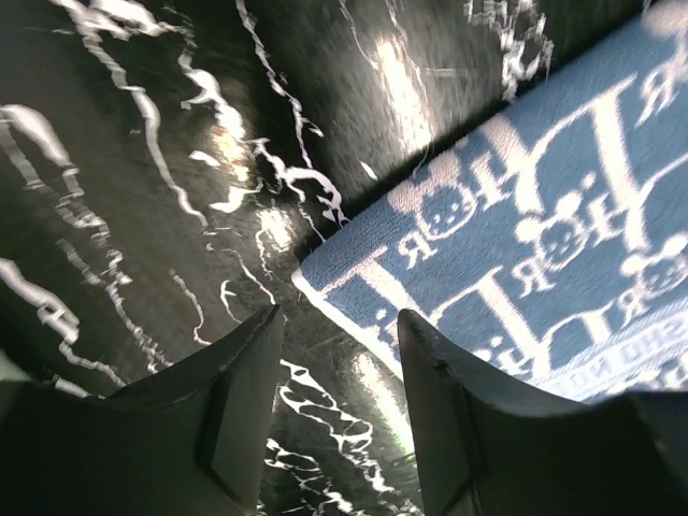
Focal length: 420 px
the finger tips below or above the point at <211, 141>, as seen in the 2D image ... Below.
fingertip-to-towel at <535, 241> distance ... 4.2 inches.
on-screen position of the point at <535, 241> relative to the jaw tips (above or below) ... Above.
